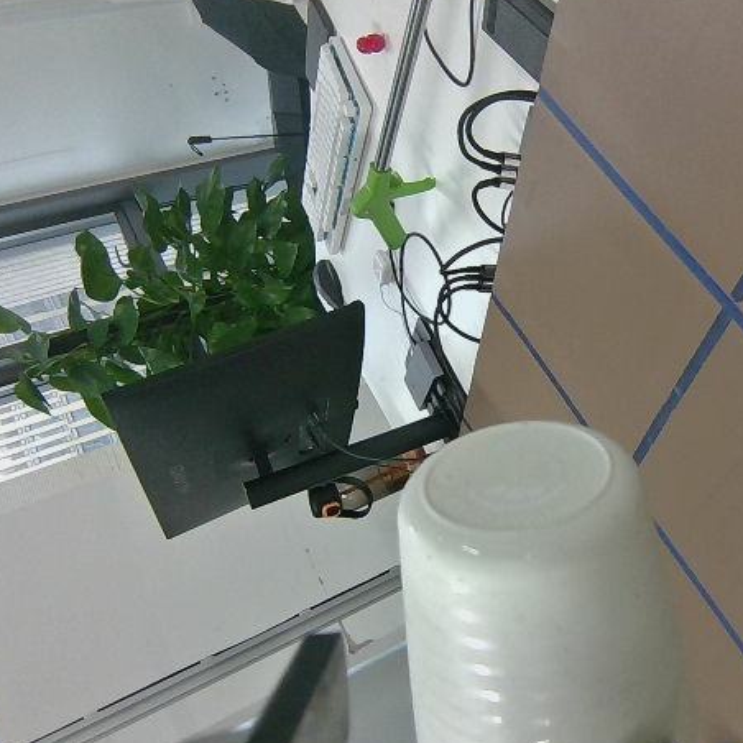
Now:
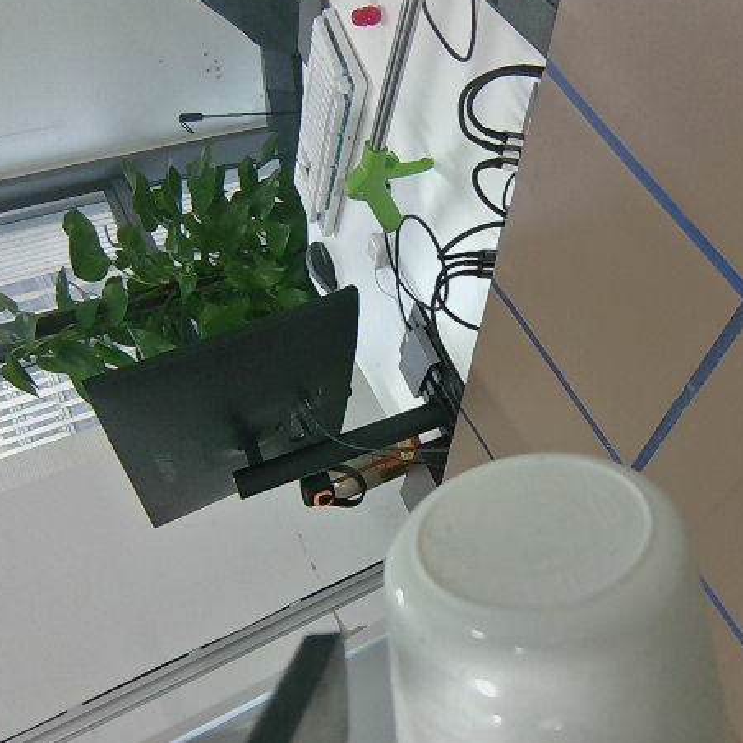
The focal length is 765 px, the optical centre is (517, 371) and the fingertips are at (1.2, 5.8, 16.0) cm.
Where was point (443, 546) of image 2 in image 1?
[444, 489]
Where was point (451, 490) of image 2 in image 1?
[450, 450]
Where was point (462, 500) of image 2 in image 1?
[460, 457]
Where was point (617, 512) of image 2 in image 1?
[583, 460]
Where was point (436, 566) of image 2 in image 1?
[439, 503]
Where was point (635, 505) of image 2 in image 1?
[598, 455]
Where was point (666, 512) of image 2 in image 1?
[623, 460]
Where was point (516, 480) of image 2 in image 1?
[503, 441]
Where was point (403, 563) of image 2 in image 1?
[414, 501]
